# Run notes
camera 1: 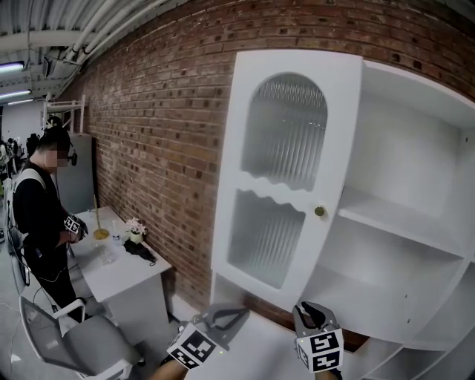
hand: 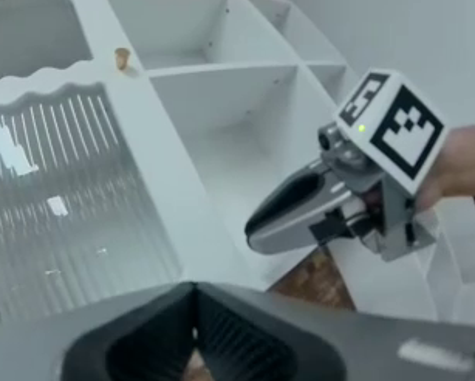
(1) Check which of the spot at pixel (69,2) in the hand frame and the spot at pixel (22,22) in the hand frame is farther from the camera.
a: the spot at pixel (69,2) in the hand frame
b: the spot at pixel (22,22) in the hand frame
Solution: a
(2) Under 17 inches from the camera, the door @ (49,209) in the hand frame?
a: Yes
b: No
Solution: a
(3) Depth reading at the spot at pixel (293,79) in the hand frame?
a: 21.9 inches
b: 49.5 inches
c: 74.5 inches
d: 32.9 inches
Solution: a
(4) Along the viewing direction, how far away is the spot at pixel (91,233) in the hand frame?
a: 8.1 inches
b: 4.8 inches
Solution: a
